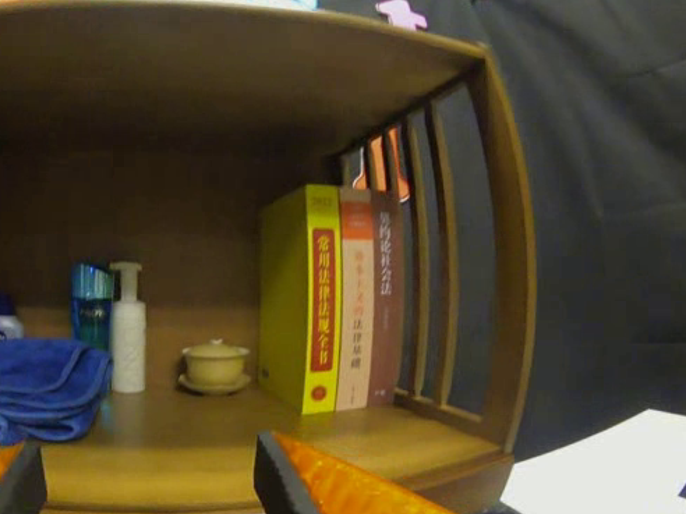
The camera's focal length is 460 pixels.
camera to the dark red book located at <386, 294> distance pls
Use millimetres. No need to be exact. Use a full sentence.
The dark red book located at <386, 294> sits 529 millimetres from the camera.

How far does the camera sit from the folded blue cloth located at <7, 389> in millimetres? No need to be exact. Use a full sentence.
The folded blue cloth located at <7, 389> has a depth from the camera of 293 millimetres.

Along the camera's depth axis, how much farther is the small cream lidded bowl located at <215, 365> than the spot at <140, 479> in millimetres? No need to be exact. Use a full sentence.
In this image, the small cream lidded bowl located at <215, 365> is behind the spot at <140, 479> by roughly 263 millimetres.

What distance separates the small cream lidded bowl located at <215, 365> from the spot at <393, 191> in millimetres? No need to be exact. Use a full sentence.
The straight-line distance between the small cream lidded bowl located at <215, 365> and the spot at <393, 191> is 325 millimetres.

Depth estimate for the thick yellow book located at <300, 297>, please. Use millimetres. No need to be exact. Use a full sentence.
In camera coordinates, the thick yellow book located at <300, 297> has a depth of 512 millimetres.

